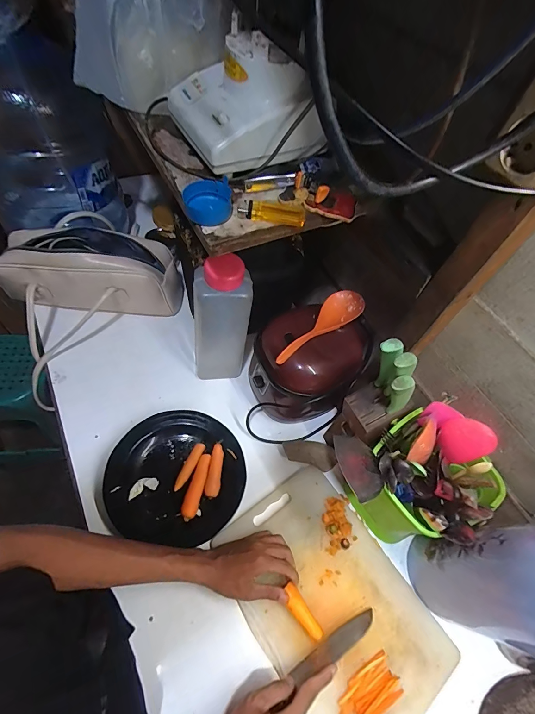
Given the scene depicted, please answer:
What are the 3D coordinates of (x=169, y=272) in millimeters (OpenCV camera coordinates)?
(-213, -182, 733)

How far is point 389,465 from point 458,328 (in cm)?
21.7

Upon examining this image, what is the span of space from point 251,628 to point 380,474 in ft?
0.970

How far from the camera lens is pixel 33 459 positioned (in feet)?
4.131

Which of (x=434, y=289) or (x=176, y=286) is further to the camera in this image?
(x=176, y=286)

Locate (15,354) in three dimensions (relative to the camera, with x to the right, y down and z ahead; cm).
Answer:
(-84.4, -0.7, 112.9)

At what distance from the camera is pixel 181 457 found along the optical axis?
613 millimetres

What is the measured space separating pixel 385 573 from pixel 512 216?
0.545m

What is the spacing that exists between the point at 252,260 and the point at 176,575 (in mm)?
499

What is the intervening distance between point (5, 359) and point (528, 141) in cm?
138.5

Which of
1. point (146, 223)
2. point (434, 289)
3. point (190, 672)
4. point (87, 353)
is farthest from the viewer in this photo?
point (146, 223)

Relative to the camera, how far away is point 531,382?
1.356 ft

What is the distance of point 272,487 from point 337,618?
0.209 metres

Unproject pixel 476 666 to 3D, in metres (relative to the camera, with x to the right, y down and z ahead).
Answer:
(0.312, 0.460, 0.503)

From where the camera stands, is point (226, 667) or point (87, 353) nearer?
point (226, 667)

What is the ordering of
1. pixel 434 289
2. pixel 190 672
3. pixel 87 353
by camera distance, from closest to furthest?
pixel 434 289
pixel 190 672
pixel 87 353

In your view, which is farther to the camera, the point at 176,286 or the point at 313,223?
the point at 176,286

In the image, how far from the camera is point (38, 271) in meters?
0.668

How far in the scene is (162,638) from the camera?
48.0 cm

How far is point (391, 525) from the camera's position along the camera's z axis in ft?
1.919

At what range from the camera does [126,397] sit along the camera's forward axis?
27.01 inches

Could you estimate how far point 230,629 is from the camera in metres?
0.495

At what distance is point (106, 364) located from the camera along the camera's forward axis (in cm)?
72.4
